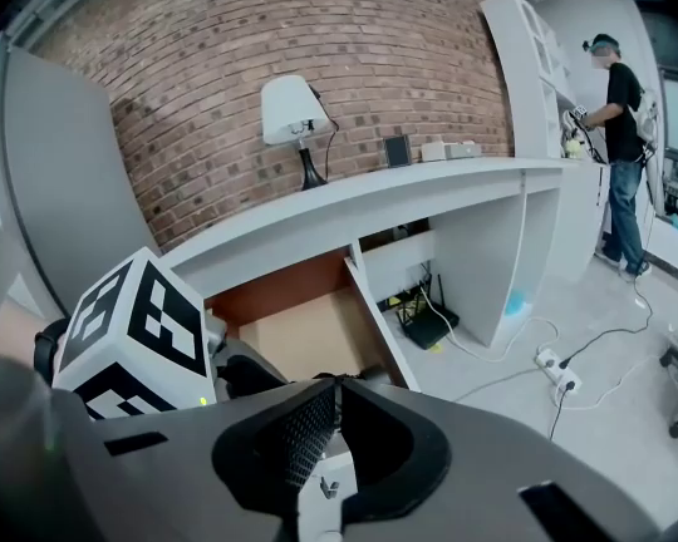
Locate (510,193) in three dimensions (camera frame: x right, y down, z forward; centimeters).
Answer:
(43.6, -20.6, 37.2)

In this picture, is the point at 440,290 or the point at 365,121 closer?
the point at 365,121

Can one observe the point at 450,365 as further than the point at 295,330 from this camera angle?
Yes

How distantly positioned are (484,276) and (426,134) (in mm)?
724

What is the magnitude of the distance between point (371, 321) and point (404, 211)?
0.665 feet

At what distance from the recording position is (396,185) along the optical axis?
0.229 metres

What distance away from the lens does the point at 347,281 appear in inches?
16.00

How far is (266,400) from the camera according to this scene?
0.073m

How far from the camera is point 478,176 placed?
32.8cm

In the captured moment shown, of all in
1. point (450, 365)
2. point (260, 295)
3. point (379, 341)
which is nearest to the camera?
point (379, 341)

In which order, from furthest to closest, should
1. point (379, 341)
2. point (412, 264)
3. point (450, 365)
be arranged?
point (412, 264)
point (450, 365)
point (379, 341)

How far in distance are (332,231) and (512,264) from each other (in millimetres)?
592

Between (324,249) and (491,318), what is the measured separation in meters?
0.733

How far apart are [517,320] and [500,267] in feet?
1.411

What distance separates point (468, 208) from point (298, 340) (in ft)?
2.281

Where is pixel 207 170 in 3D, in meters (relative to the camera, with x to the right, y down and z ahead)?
(-0.502, -0.395, 0.607)

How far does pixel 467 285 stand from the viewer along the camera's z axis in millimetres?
709

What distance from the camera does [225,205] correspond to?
2.228 ft

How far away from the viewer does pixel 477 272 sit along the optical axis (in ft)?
2.091

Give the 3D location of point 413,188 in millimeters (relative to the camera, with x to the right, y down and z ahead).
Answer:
(128, -144, 304)

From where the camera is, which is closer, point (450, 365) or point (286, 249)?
point (286, 249)

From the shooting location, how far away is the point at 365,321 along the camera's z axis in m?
0.355

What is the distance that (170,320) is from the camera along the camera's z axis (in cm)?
7.6
